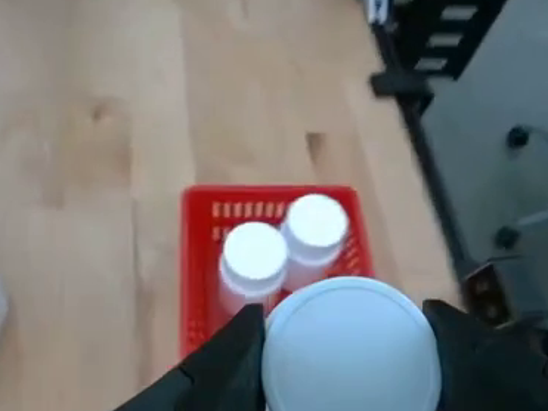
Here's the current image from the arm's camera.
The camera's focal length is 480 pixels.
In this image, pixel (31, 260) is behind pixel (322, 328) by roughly 237 millimetres.
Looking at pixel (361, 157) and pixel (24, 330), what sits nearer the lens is pixel (24, 330).
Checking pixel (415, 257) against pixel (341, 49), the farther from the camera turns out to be pixel (341, 49).
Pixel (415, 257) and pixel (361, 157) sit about 99 millimetres from each other.
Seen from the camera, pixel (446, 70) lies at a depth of 720 millimetres.
